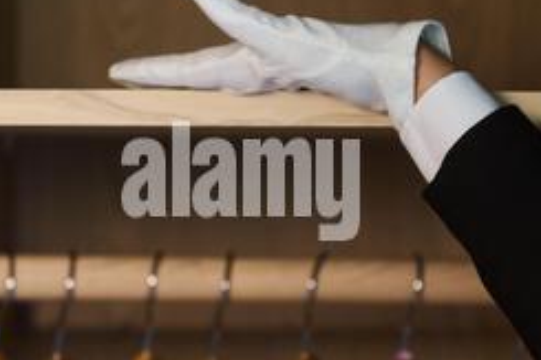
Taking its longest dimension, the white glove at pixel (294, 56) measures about 0.23 m.
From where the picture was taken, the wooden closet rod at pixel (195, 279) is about 1.67 m away.
